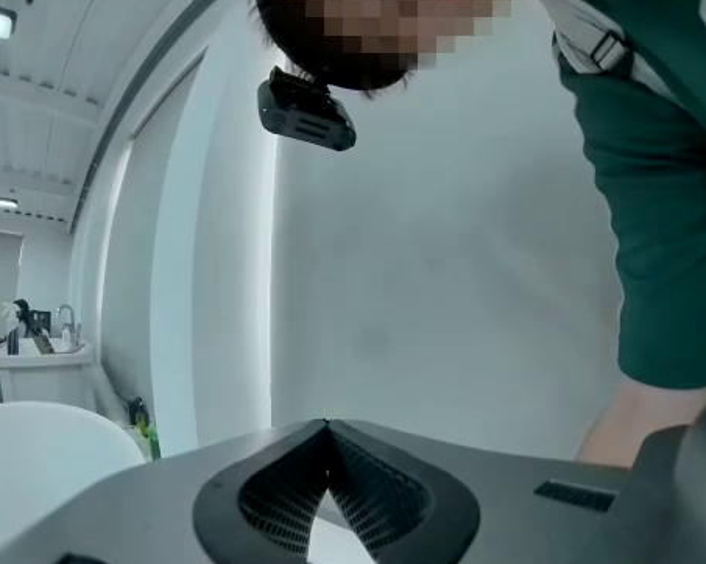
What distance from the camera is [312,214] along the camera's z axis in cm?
44.7

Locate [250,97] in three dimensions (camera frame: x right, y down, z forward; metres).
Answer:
(-0.233, -0.460, 0.471)

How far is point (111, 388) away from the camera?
2.401 feet

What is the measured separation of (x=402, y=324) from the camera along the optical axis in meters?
0.350

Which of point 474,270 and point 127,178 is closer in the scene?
point 474,270

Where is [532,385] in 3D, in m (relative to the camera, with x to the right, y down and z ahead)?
(0.246, 0.131, 0.266)

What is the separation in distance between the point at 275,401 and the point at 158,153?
4.657ft

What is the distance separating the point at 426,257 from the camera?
1.146ft

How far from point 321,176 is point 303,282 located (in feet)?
0.702

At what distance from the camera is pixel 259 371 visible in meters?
0.437

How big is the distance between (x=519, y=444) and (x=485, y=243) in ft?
0.938

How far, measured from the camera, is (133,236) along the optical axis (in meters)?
0.946

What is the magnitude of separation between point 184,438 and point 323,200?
21.00 inches

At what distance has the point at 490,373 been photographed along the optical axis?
291 millimetres

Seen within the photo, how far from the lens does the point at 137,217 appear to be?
950mm

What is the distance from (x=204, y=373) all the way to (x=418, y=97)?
63.0 cm

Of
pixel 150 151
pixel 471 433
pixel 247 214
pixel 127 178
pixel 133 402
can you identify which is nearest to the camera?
pixel 471 433

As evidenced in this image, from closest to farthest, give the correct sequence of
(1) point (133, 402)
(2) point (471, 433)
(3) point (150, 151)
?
(2) point (471, 433), (1) point (133, 402), (3) point (150, 151)

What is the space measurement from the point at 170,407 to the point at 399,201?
573 millimetres

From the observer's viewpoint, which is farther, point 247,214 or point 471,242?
point 247,214

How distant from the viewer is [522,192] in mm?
300

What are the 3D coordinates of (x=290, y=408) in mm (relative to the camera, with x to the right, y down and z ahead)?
(-121, 256, 421)

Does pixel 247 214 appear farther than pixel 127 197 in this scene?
No
